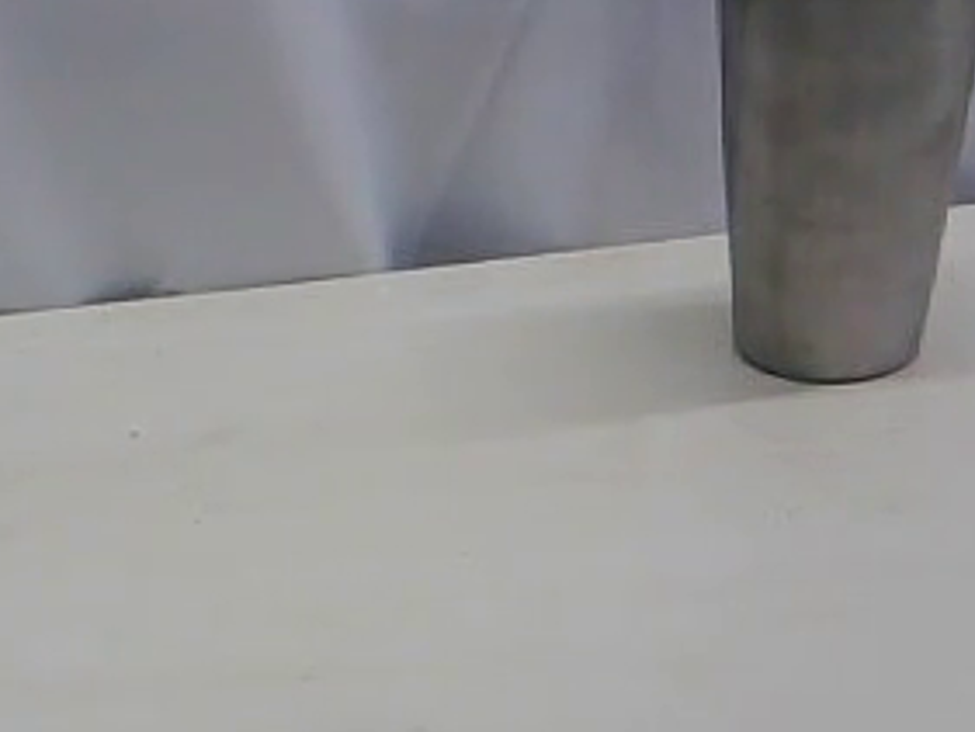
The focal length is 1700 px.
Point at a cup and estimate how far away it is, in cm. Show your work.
Position in the image: (848, 123)
Opposite edges: (725, 136), (967, 122)
Apparent size = √((967 - 725)² + (136 - 122)²) = 242 px
Real size ≈ 7.2 cm
Depth = focal length · real size / apparent size = 1700 · 7.2 / 242 = 50.6 cm
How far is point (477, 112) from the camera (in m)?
0.652
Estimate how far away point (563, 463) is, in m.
0.541
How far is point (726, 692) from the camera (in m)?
0.437
